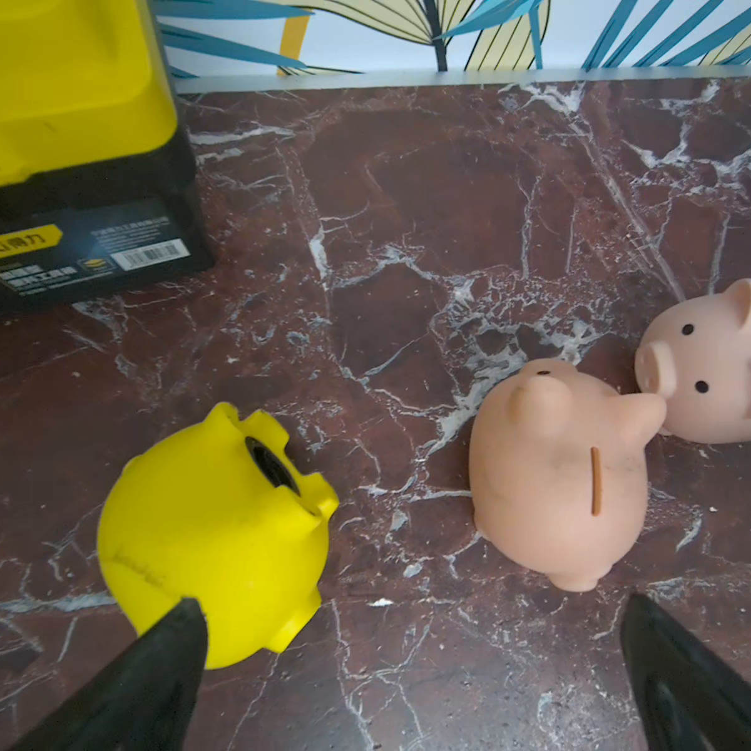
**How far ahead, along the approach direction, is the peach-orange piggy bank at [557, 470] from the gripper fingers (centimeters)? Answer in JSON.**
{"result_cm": 11.1}

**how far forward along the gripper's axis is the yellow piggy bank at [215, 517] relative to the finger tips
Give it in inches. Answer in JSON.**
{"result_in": 3.1}

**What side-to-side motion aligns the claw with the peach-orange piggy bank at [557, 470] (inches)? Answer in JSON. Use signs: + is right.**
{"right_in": 3.0}

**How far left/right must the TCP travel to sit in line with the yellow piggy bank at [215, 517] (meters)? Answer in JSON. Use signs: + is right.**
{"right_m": -0.088}

